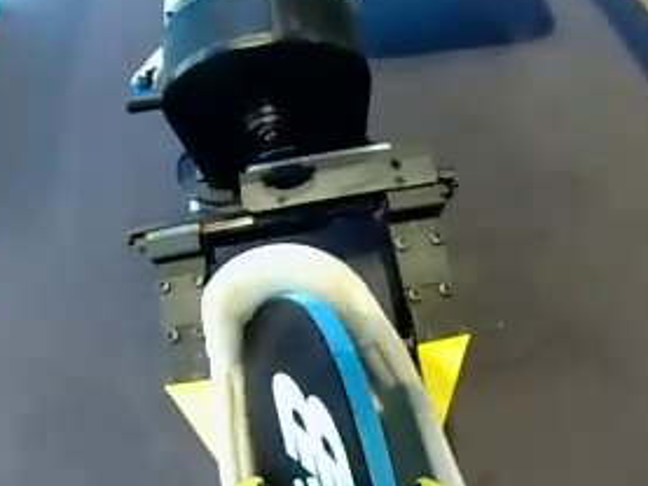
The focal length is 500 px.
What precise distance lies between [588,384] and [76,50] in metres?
0.450

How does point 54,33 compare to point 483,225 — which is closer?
point 483,225

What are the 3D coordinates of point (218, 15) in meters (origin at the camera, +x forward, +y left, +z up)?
(0.132, 0.031, 0.067)

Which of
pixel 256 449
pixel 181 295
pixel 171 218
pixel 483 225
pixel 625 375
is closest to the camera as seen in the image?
pixel 256 449

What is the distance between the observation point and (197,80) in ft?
0.443

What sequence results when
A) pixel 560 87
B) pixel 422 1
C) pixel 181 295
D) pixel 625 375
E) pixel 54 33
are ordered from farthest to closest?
pixel 54 33
pixel 422 1
pixel 560 87
pixel 625 375
pixel 181 295

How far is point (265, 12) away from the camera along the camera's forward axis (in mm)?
130

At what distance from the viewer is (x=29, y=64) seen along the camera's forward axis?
37.5 centimetres

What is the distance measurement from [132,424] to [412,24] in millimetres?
319

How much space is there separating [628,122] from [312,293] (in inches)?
10.96

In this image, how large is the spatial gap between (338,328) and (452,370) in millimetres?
82

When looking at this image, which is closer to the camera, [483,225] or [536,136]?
[483,225]

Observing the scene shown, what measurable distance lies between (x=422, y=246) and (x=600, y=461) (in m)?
0.136

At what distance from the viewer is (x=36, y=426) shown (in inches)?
8.86

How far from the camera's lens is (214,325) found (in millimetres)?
124

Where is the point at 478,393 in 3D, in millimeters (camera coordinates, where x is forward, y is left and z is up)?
(214, -72, -69)

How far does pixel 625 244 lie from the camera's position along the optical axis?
0.241 metres

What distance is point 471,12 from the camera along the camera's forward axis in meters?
0.340

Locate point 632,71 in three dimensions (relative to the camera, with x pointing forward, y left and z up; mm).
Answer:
(304, -228, 136)

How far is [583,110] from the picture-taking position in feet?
0.943

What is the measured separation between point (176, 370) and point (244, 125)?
0.092 m

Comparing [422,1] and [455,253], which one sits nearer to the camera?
[455,253]

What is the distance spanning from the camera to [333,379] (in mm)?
101
